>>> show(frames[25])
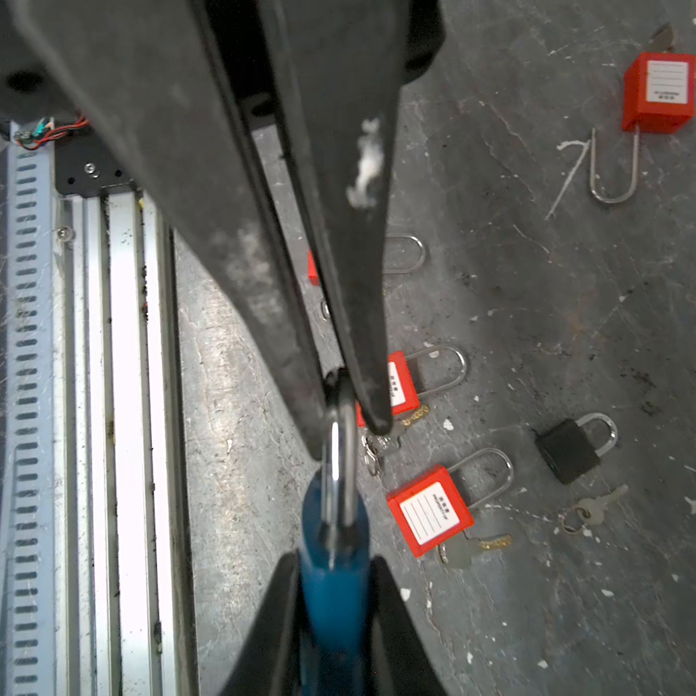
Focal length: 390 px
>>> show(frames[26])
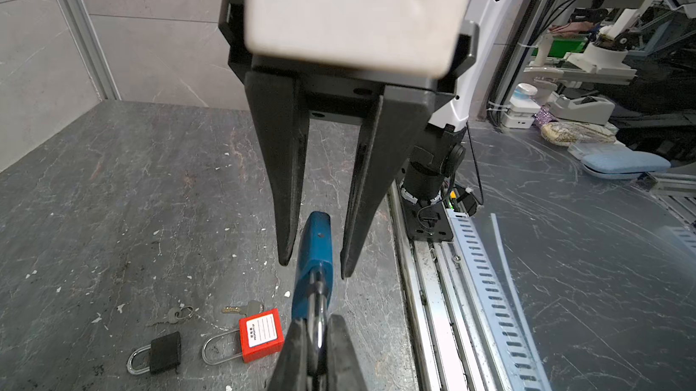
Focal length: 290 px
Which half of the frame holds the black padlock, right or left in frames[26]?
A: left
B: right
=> A
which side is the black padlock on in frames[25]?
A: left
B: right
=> B
